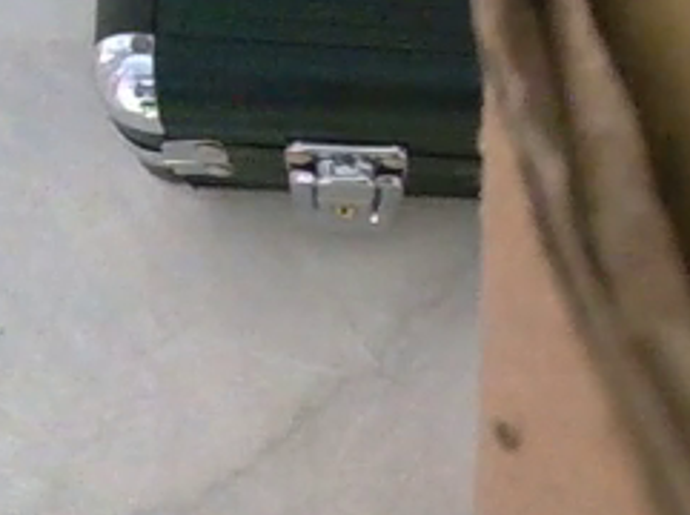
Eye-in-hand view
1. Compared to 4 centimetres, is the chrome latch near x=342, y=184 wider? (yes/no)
No
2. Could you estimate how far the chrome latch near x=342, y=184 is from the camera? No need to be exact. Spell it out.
Twenty-five centimetres
